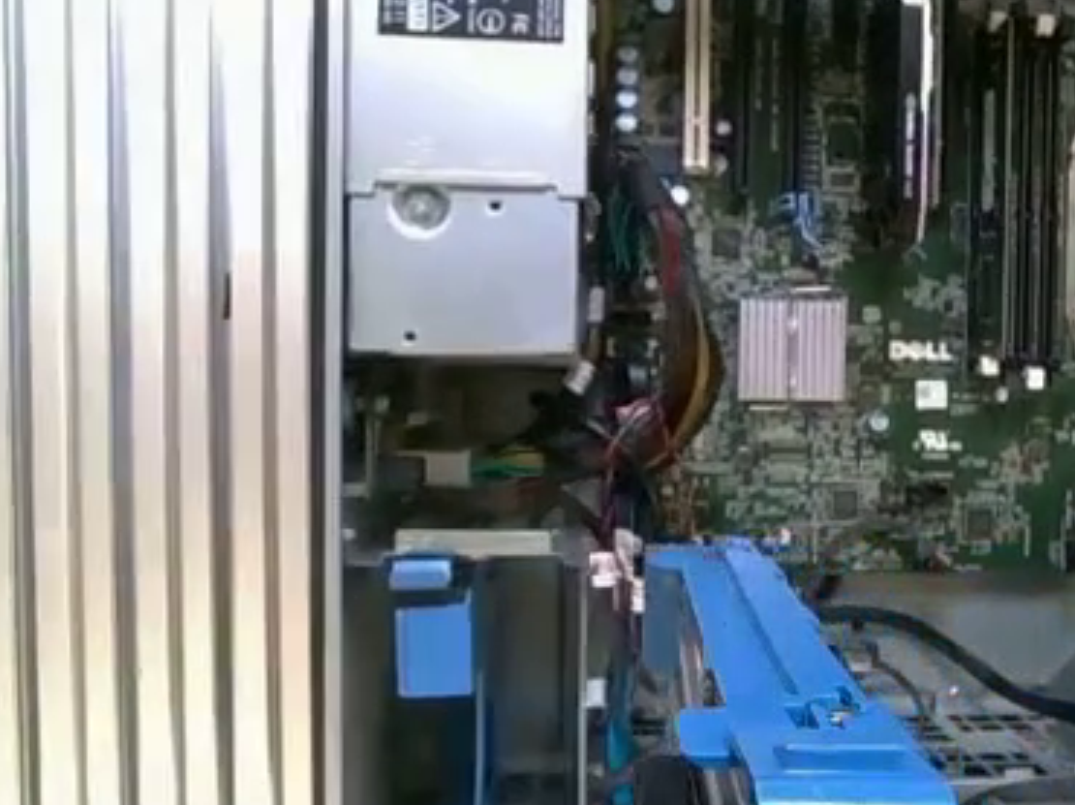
Prompt: In the real world, how wide is the small silver chip near (791, 335) (centimetres)? Leave out the unit.
Response: 4.4

Prompt: For the log: distance between the small silver chip near (791, 335) and the motherboard near (1006, 172) (centimetres)? Leave out the unit.
Response: 11.4

Prompt: From this vantage point, how far off is the motherboard near (1006, 172) (centimetres)? Leave out the unit.
Response: 47.9

